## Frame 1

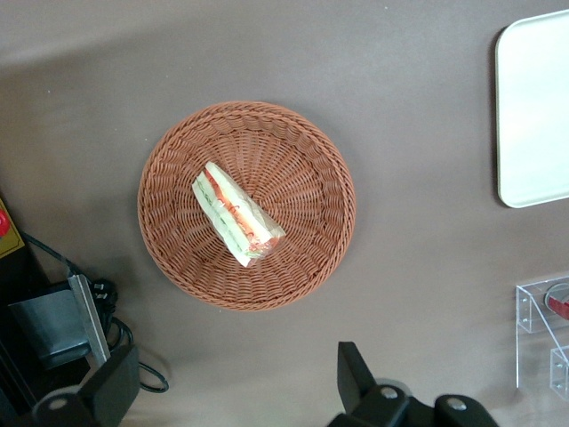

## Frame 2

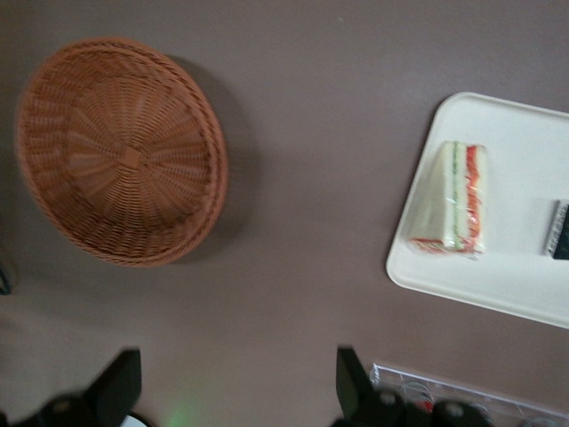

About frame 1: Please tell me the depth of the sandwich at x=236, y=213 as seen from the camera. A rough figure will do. Approximately 44 cm.
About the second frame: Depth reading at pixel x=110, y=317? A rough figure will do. Roughly 57 cm from the viewpoint.
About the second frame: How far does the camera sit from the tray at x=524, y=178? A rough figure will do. Estimated at 43 cm.
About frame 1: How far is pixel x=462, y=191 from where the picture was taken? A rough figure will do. 53 cm or so.
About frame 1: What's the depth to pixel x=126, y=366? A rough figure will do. Approximately 13 cm.
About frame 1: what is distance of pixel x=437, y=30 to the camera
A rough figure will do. Its depth is about 47 cm.
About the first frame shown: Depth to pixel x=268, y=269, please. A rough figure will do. The camera is 53 cm from pixel x=268, y=269.
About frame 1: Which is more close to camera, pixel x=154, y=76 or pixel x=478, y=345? Pixel x=154, y=76, I think.
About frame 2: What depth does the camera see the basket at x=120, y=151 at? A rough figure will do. It's roughly 49 cm from the lens.
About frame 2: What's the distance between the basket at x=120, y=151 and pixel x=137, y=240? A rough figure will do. I get 13 cm.
